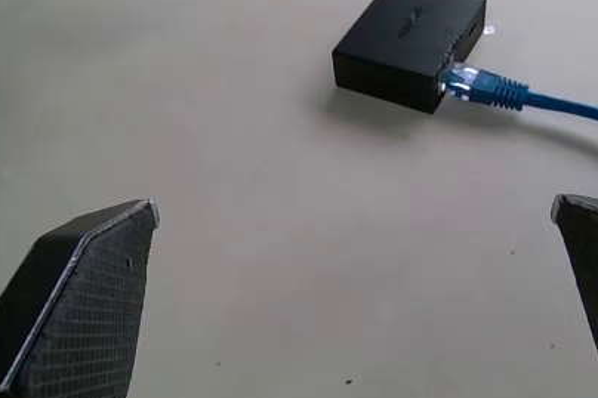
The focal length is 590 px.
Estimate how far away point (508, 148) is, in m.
0.209
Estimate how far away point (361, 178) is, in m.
0.214
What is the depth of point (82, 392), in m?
0.068
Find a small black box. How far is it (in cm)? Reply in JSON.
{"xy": [415, 28], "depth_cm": 23.5}
